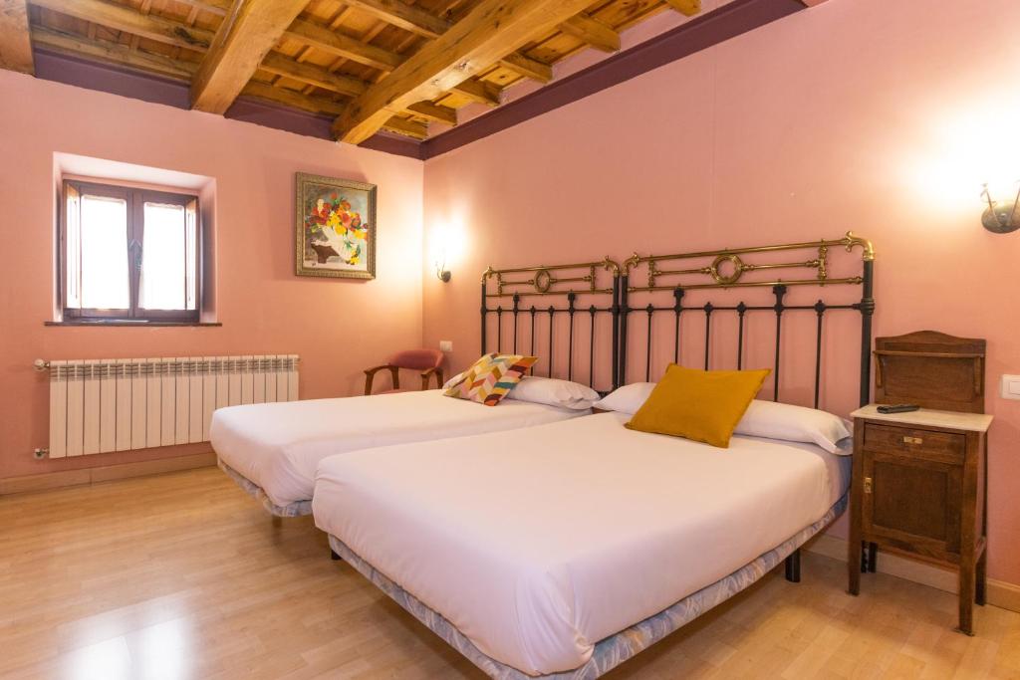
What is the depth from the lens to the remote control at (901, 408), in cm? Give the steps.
Edges: (876, 409), (919, 408)
Real size parallel to the image plane ≈ 17.4 cm
Size in pixels = √((919 − 876)² + (409 − 408)²) = 43 px
Focal length ≈ 550 px
Depth = focal length × real size ÷ size in pixels = 550 × 17.4 ÷ 43 = 222.6 cm
